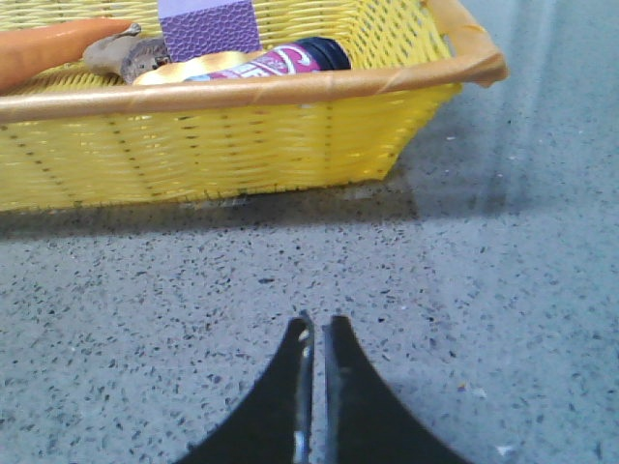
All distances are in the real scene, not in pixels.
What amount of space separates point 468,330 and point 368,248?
5.5 centimetres

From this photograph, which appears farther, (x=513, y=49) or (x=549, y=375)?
(x=513, y=49)

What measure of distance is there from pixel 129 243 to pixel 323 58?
0.128 m

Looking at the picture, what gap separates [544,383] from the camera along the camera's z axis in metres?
0.145

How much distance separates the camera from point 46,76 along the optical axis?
382 mm

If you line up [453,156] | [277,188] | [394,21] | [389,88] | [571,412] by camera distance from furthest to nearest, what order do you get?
1. [394,21]
2. [453,156]
3. [277,188]
4. [389,88]
5. [571,412]

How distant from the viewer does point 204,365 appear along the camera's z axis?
161 millimetres

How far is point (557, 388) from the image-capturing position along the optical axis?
0.144 m

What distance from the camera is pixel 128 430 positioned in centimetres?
14.5

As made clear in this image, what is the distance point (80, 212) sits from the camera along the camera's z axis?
0.793ft

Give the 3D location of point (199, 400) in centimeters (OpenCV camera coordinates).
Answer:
(-3.6, 5.6, 15.0)

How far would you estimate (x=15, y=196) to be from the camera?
22.4cm

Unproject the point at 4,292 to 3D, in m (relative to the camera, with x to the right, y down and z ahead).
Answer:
(-0.129, 0.029, 0.199)

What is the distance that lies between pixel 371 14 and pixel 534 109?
0.433 feet

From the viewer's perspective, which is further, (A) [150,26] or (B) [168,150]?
(A) [150,26]

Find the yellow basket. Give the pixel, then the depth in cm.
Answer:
(243, 135), 18.5 cm

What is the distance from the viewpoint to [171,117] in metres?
0.173

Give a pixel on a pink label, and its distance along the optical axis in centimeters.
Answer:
(291, 58), 23.0 centimeters

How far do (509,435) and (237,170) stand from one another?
142 mm
